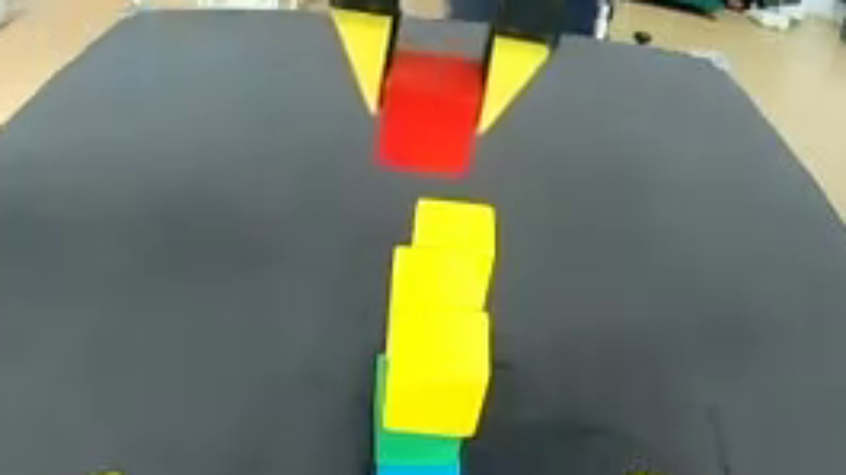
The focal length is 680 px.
[request] Ignore everything else; how wide is the yellow cube seen at (438, 352)? Report lengths in cm.
[reply] 3.1 centimetres
[request] Ignore everything else; how wide is the red cube seen at (432, 97)? Report lengths in cm.
[reply] 3.2 centimetres
[request] How far from the yellow cube seen at (438, 352) is the red cube seen at (432, 97)? Report lengths in cm.
[reply] 8.2 centimetres
[request] what is distance of the red cube seen at (432, 97) to the camera
Report lengths in cm.
[reply] 21.5 centimetres
